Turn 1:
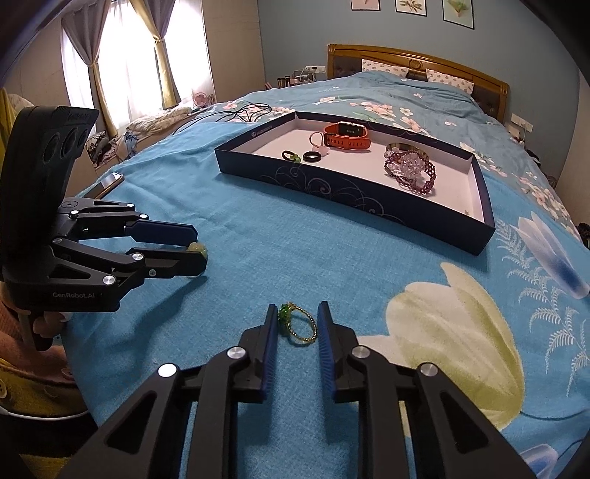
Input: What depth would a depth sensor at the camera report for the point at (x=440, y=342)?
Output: The depth is 10.8 centimetres.
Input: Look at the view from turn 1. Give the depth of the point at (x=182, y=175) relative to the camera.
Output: 26.4 centimetres, roughly.
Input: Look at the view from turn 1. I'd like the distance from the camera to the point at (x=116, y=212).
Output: That's 13.9 centimetres.
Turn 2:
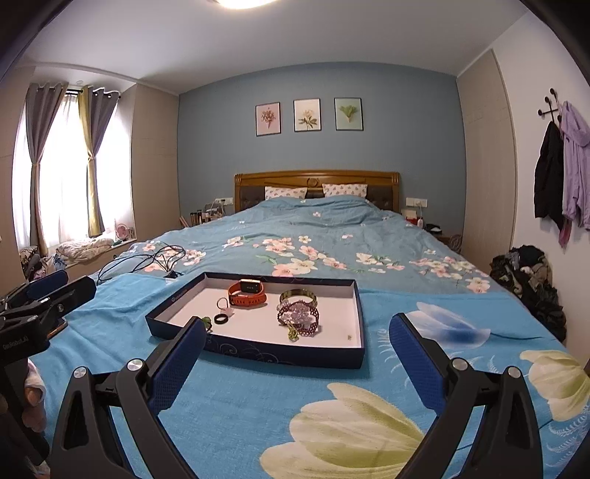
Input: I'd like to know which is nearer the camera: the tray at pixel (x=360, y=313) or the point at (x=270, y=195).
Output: The tray at pixel (x=360, y=313) is in front.
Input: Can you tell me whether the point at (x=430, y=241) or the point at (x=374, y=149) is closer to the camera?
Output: The point at (x=430, y=241), it seems.
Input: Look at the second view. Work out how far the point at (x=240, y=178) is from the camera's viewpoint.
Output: Roughly 245.2 centimetres from the viewpoint.
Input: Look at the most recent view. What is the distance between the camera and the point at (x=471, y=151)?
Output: It's 170.4 centimetres away.
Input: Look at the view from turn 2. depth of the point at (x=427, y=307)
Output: It's 33.0 centimetres away.
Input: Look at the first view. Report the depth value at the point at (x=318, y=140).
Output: It's about 30.2 centimetres away.
